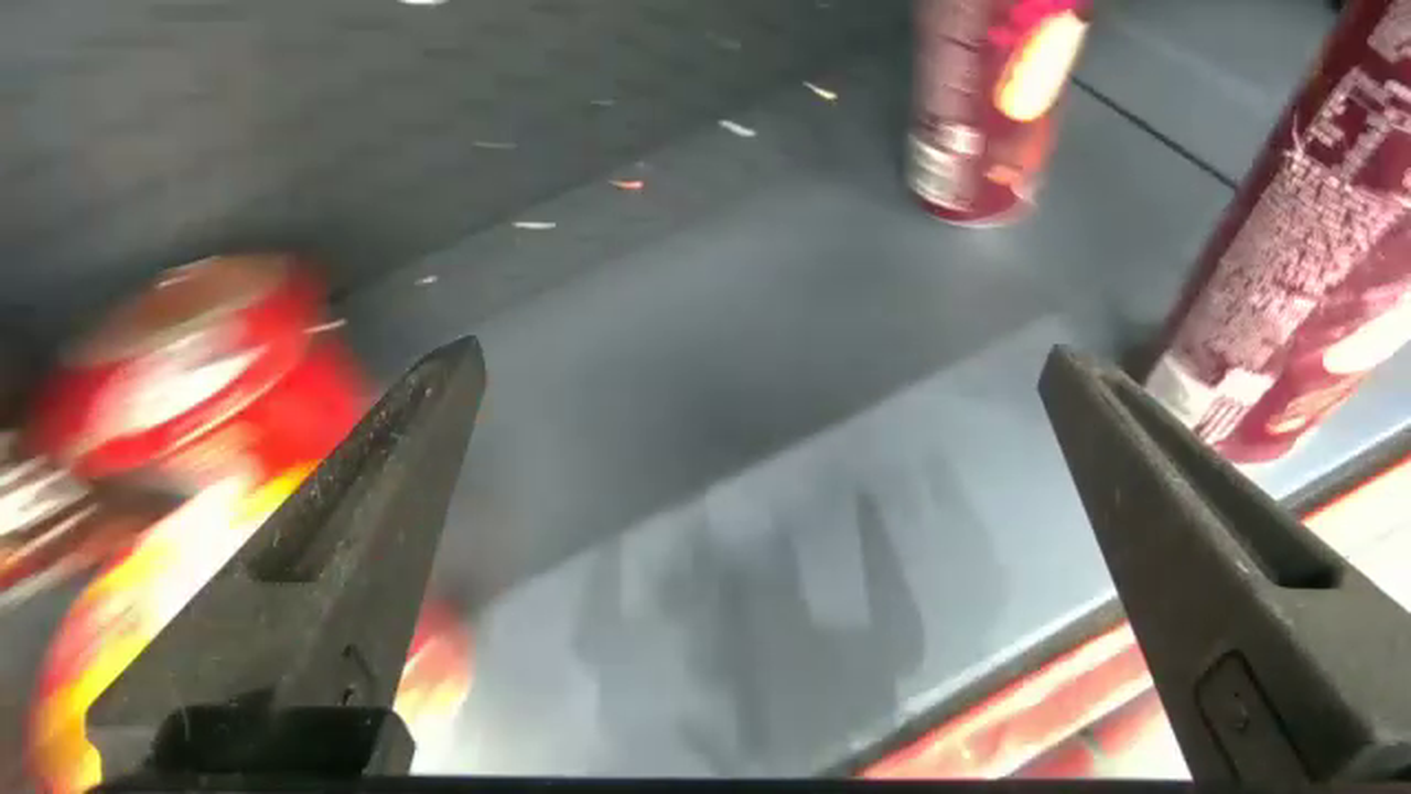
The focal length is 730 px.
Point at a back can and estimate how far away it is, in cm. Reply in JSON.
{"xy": [982, 111], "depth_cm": 33.6}
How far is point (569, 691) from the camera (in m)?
0.29
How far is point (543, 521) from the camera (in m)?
0.34
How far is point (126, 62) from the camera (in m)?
0.26
